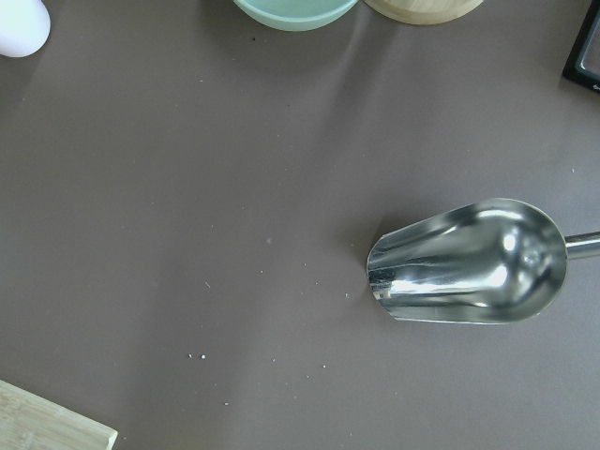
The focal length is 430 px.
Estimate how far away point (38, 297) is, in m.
0.364
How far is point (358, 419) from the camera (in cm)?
36.6
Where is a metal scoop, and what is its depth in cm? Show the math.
Pixel: (484, 262)
Endpoints: (367, 261), (566, 261)
Size in pixels = 566 - 367 = 199 px
True size ~ 15.1 cm
Distance from the camera = focal length * true size / size in pixels = 430 * 15.1 / 199 = 32.6 cm
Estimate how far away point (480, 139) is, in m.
0.376
